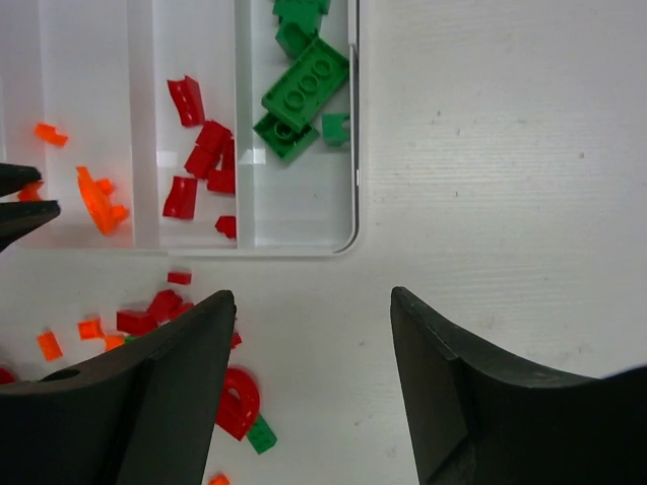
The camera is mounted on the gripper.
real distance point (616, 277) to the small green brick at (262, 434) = 0.281 meters.
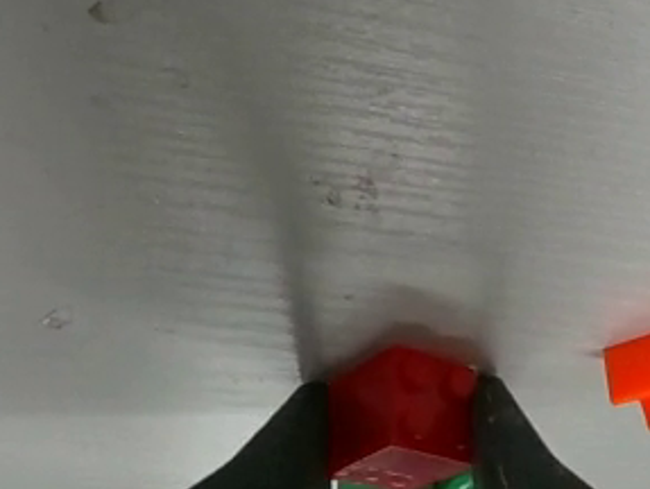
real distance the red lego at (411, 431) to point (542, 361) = 0.025 meters.
